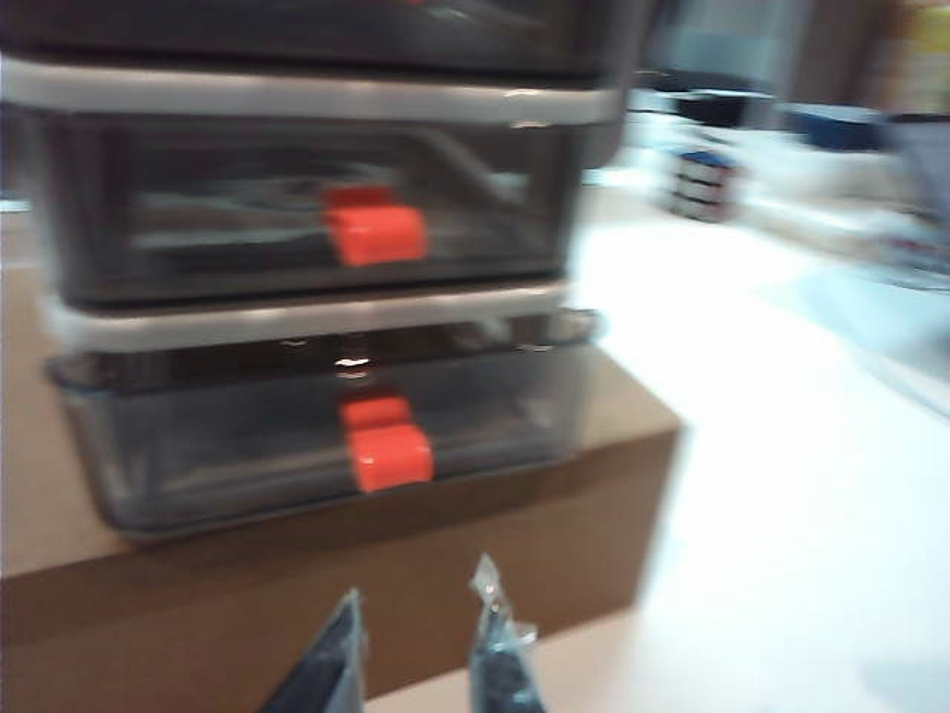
Question: Determine how far the end effector tips are from the drawer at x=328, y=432. Answer in centimetres.
Answer: 9.6 cm

